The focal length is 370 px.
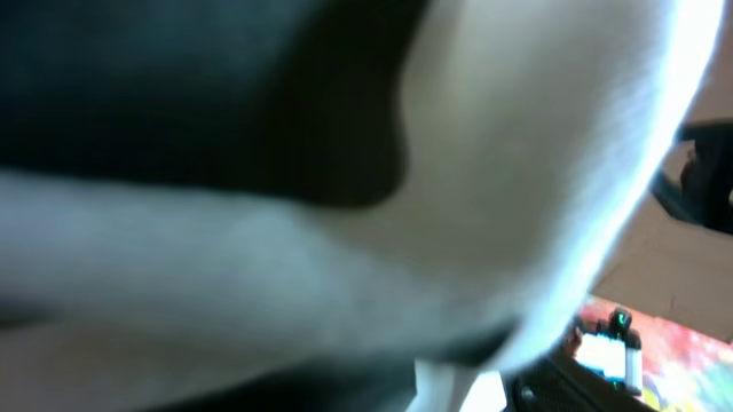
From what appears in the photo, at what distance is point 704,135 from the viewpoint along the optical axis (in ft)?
0.707
